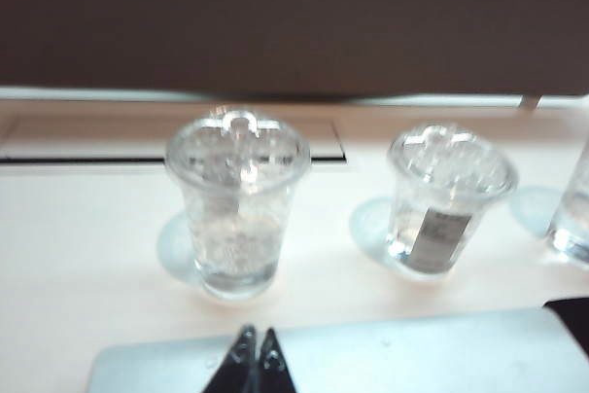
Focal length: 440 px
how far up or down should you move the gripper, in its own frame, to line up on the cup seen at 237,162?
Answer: 5.8 cm down
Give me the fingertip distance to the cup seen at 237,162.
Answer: 20.1 cm
